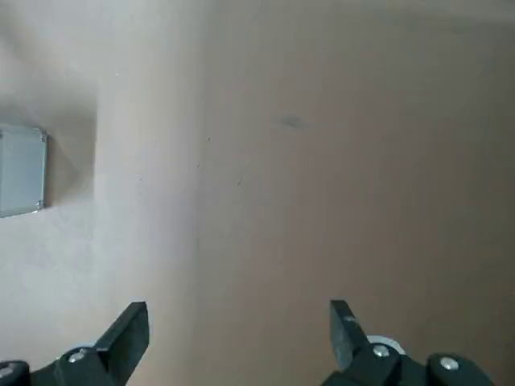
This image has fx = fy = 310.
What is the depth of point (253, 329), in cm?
63.1
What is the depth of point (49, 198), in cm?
61.5
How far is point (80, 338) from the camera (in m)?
0.641
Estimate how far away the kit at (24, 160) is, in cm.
55.3
